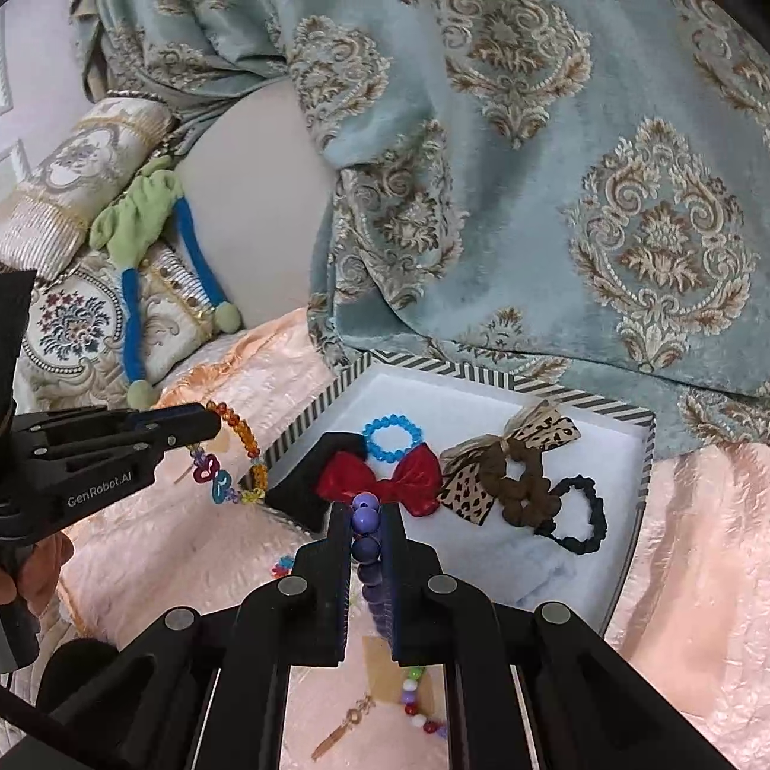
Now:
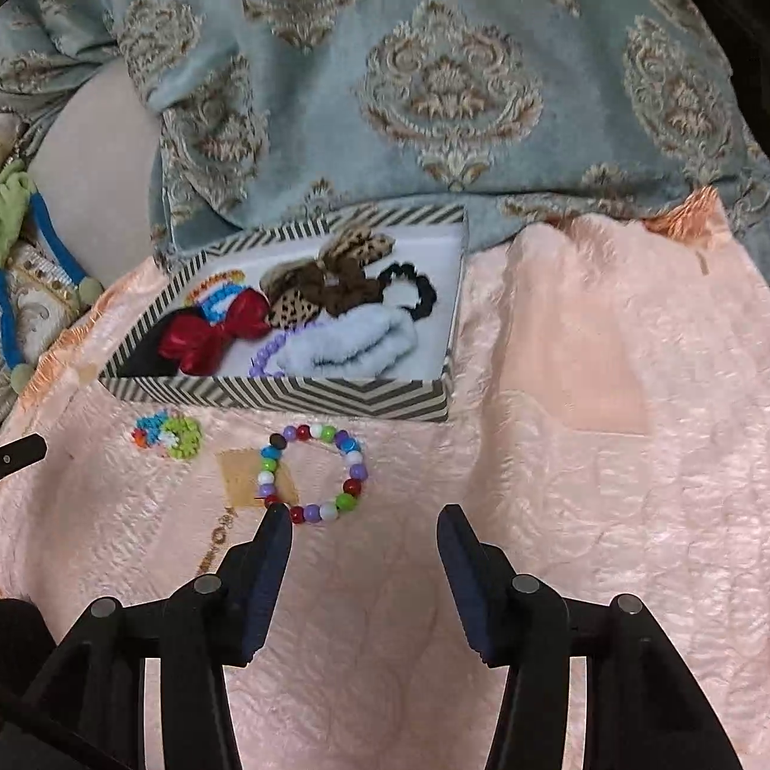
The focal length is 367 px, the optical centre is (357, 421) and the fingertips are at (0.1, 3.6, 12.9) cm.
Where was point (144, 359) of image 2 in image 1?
[298, 493]
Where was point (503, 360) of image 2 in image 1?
[642, 632]
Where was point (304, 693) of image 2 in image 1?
out of view
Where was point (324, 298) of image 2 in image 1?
[501, 487]
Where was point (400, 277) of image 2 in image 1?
[579, 490]
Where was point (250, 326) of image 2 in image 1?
[420, 500]
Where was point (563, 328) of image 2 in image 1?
[696, 592]
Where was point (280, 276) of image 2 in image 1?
[463, 453]
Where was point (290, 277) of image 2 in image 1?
[473, 455]
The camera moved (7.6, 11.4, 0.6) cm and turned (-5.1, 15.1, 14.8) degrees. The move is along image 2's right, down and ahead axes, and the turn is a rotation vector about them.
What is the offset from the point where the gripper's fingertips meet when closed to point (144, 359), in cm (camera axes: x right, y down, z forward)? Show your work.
Match in image 1: (298, 493)
Lens distortion: too large to triangulate
Depth by eye ~ 28.9 cm
Right of the camera ~ -19.3 cm
Down from the camera ~ -5.6 cm
From the fingertips = (right, down, depth) - fingertips = (-19.3, -5.6, 28.9) - (0.1, 3.6, 12.9) = (-19.4, -9.2, 16.0) cm
Would closing now pinch that exact spot? no
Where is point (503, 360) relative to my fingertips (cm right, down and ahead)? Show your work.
Match in image 1: (642, 632)
Lens distortion: too large to triangulate
Depth by eye ~ 19.8 cm
Right of the camera ~ 8.5 cm
Down from the camera ~ -3.5 cm
From the fingertips = (right, down, depth) - fingertips = (8.5, -3.5, 19.8) - (0.1, 3.6, 12.9) = (8.4, -7.1, 6.9) cm
Would closing now pinch that exact spot? no
